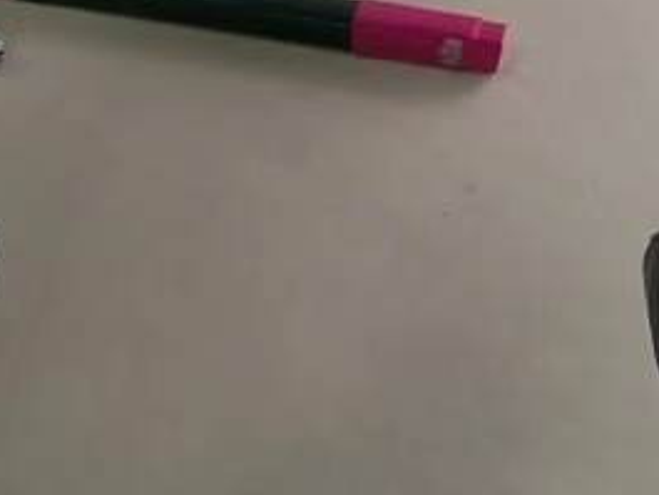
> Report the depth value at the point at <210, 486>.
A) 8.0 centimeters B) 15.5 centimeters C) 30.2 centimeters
B
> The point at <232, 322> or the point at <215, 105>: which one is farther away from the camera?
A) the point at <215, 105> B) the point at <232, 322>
A
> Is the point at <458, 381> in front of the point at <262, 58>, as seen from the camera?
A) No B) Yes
B
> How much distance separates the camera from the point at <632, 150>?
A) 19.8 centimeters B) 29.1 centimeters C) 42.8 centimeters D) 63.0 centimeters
A
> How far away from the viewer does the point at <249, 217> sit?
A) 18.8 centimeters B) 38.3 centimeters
A
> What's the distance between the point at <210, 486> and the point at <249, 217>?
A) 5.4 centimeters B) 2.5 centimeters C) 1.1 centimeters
A
